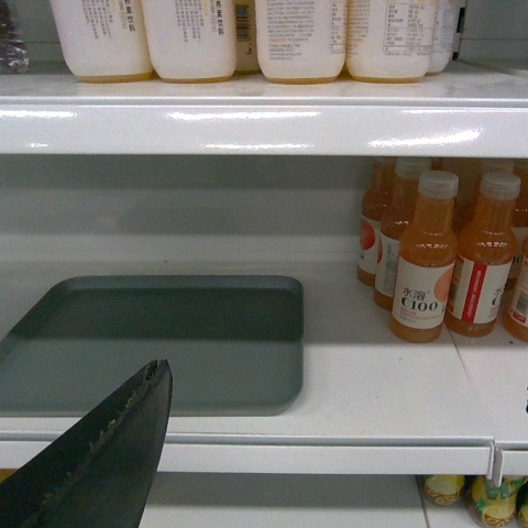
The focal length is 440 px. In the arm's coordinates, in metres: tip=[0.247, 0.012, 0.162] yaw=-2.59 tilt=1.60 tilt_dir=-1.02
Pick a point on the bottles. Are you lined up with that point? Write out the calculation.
Bottles: at (484, 260)
Where the gripper would land if lowered vertically: below the image
Offset right in the image: about 0.183 m
Offset up in the image: about 0.358 m
Image right, in the arm's axes = (cos(yaw), sin(yaw)) = (cos(-2.59), sin(-2.59)) = (-0.852, -0.524)
Image up, in the arm's axes = (-sin(yaw), cos(yaw)) = (0.524, -0.852)
Move = offset right * image right + offset up * image up = 0.183 * (-0.852, -0.524) + 0.358 * (0.524, -0.852) = (0.032, -0.401) m
New position = tip + move = (0.247, 0.012) + (0.032, -0.401) = (0.279, -0.389) m
Distance to move = sqrt(0.032^2 + (-0.401)^2) = 0.402 m
Lined up (within 0.02 m)? 0.402 >= 0.02, so no
